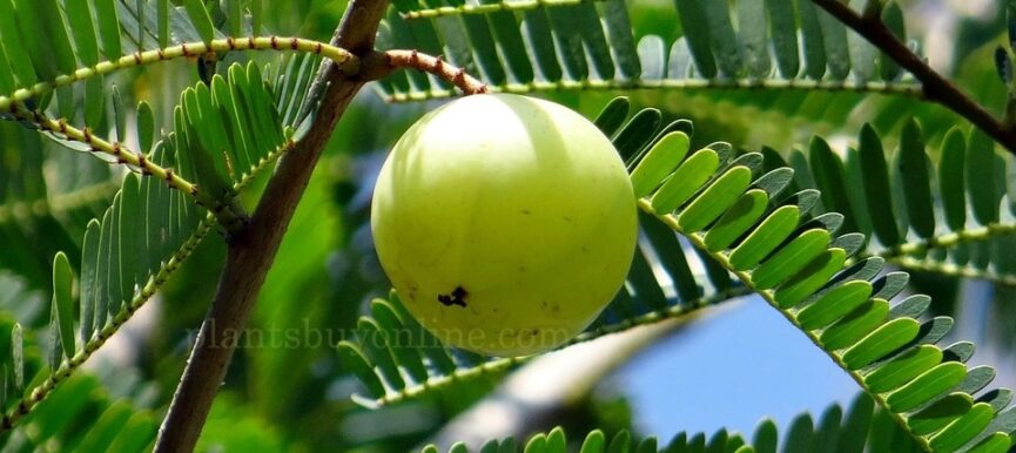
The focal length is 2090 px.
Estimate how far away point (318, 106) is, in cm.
21.7
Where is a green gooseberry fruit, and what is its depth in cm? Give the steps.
Pixel: (505, 223)
Endpoints: (399, 139), (606, 303)
Apparent size = sqrt((606 - 399)^2 + (303 - 139)^2) = 264 px
Actual size: about 2.6 cm
Distance from the camera = focal length * actual size / apparent size = 2090 * 2.6 / 264 = 20.6 cm
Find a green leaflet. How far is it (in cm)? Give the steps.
Pixel: (877, 187)
Endpoints: (866, 124), (888, 245)
Apparent size = sqrt((888 - 866)^2 + (245 - 124)^2) = 123 px
Actual size: about 1.6 cm
Distance from the camera = focal length * actual size / apparent size = 2090 * 1.6 / 123 = 27.2 cm
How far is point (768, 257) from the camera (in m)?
0.23
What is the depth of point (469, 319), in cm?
20.5
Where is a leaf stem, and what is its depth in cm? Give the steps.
Pixel: (140, 166)
Endpoints: (15, 105), (243, 220)
Apparent size = sqrt((243 - 15)^2 + (220 - 105)^2) = 255 px
Actual size: about 2.6 cm
Distance from the camera = focal length * actual size / apparent size = 2090 * 2.6 / 255 = 21.3 cm
